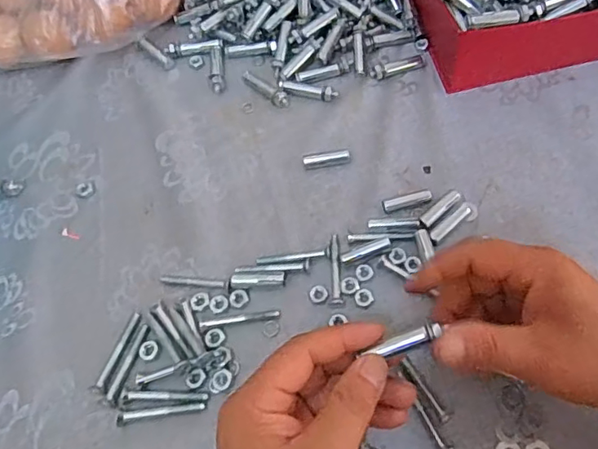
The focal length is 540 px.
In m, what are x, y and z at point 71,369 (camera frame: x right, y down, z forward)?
(-0.151, 0.094, 0.415)

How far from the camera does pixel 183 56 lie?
52.7 cm

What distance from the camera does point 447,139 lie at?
45.0 cm

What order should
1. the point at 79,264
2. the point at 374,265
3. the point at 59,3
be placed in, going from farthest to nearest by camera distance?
the point at 59,3 → the point at 79,264 → the point at 374,265

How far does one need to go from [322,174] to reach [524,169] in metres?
0.169

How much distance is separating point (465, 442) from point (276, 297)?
159 millimetres

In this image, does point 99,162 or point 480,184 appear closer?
point 480,184

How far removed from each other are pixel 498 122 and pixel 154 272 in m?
0.311

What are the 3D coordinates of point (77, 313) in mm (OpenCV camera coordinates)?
(-157, 59, 433)

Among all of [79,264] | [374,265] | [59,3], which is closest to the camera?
[374,265]

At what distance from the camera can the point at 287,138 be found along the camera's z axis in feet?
1.554

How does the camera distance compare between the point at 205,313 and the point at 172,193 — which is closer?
the point at 205,313

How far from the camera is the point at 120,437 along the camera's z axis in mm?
390

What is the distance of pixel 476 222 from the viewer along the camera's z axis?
1.362 feet

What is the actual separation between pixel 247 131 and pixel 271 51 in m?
0.089

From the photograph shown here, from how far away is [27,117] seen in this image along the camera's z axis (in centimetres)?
52.6

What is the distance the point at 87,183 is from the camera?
0.482 m

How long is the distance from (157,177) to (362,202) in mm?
174

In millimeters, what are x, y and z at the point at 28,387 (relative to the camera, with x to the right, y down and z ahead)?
(-178, 104, 416)

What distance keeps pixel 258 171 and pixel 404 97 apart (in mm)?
148

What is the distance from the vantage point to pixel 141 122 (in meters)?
0.500

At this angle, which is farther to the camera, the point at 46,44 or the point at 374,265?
the point at 46,44

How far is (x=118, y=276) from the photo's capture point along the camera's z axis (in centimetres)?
44.0
